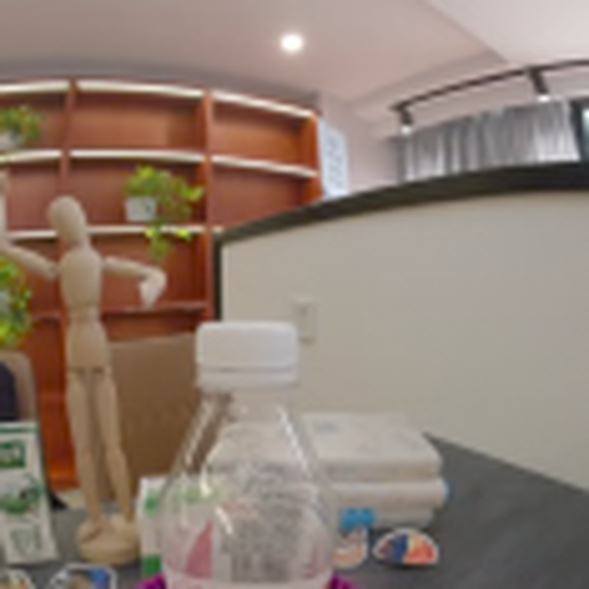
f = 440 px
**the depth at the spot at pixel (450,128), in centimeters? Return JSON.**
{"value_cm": 282.0}

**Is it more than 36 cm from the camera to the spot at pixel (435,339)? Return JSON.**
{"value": true}

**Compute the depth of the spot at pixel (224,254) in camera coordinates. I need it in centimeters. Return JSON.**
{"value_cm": 134.3}

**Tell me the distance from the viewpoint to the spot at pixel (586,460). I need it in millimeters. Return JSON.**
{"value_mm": 454}

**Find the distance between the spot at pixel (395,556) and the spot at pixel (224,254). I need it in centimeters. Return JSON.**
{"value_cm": 111.1}

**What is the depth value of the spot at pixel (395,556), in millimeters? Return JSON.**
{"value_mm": 337}

